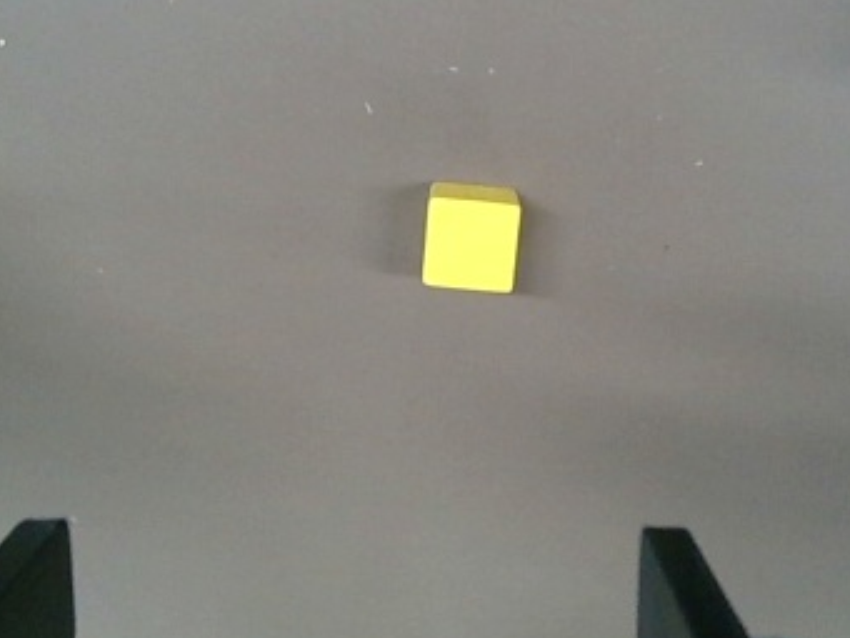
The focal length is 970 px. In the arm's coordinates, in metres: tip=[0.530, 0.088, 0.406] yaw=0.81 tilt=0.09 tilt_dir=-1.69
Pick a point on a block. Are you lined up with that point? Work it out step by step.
Block: at (476, 221)
Where the gripper would land: (450, 191)
Error right in the picture ~ 0.014 m
Error up in the picture ~ -0.014 m
Picture right, in the arm's axes = (cos(yaw), sin(yaw)) = (cos(0.81), sin(0.81)) = (0.689, 0.724)
Picture up, in the arm's axes = (-sin(yaw), cos(yaw)) = (-0.724, 0.689)
Move = error right * picture right + error up * picture up = 0.014 * (0.689, 0.724) + (-0.014) * (-0.724, 0.689) = (0.020, 0.000) m
New position = tip + move = (0.530, 0.088) + (0.020, 0.000) = (0.550, 0.088) m
Distance to move = sqrt(0.020**2 + 0.000**2) = 0.02000 m
Lined up (within 0.02 m)? 0.02000 >= 0.02, so no
